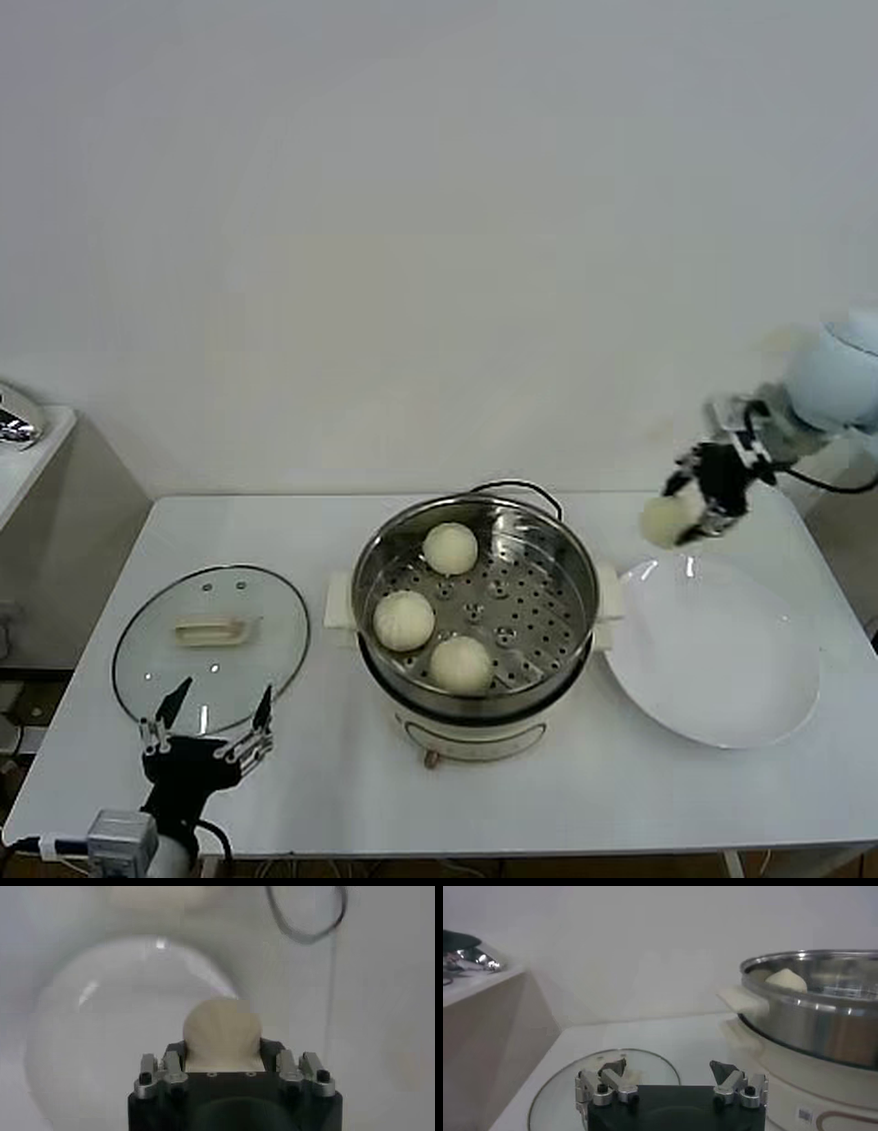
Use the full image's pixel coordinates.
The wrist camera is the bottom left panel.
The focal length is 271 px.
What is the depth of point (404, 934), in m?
0.574
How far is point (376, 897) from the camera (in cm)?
55.5
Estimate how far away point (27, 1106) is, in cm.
36.4
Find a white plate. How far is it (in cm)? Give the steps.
Location: (97, 1026)
Opposite edges: (44, 1111), (178, 944)
Size in pixels = √((178 − 44)² + (1111 − 944)²) = 214 px
Actual size ≈ 29.4 cm
Depth = focal length × actual size ÷ size in pixels = 271 × 29.4 ÷ 214 = 37.2 cm
